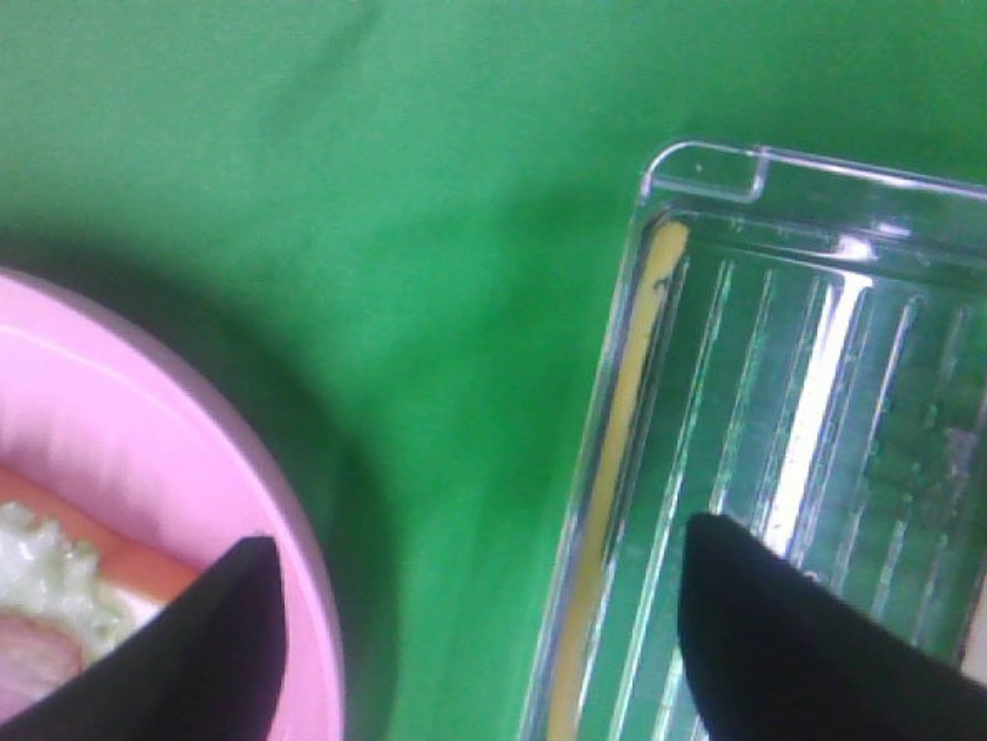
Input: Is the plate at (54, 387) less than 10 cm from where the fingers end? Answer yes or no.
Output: No.
